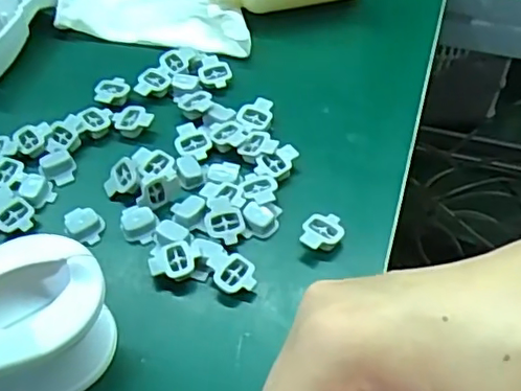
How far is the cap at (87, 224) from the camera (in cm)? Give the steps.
Endpoints: (63, 226), (105, 226)
Actual span ≈ 2.4 cm
Span in pixels = 105 − 63 = 42 px
Focal length ≈ 640 px
Distance from the camera = focal length × actual span ÷ span in pixels = 640 × 2.4 ÷ 42 = 36.6 cm
